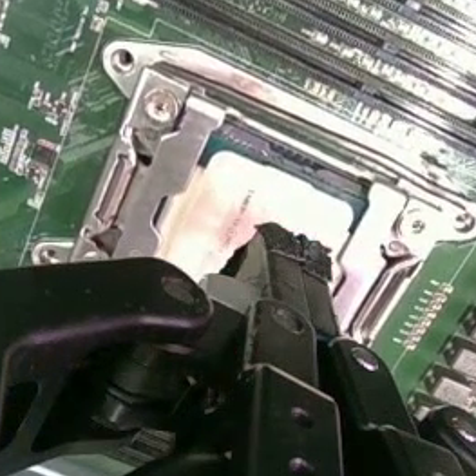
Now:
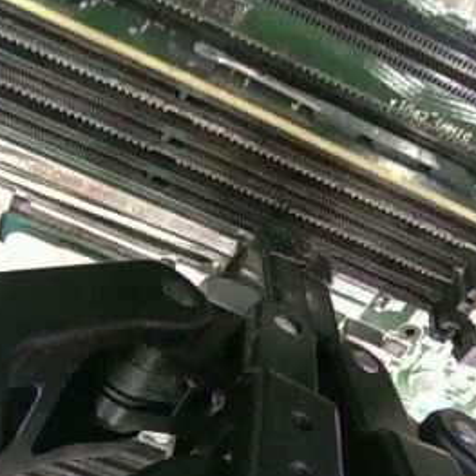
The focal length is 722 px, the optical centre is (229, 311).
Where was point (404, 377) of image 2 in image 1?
out of view
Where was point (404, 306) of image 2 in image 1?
out of view
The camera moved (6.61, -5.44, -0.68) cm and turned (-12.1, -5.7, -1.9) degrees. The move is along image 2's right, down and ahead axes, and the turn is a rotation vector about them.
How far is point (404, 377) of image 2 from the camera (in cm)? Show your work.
In image 1: out of view, so can't triangulate
Depth ≈ 18.7 cm
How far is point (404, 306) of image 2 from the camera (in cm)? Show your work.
In image 1: out of view, so can't triangulate
Depth ≈ 17.3 cm
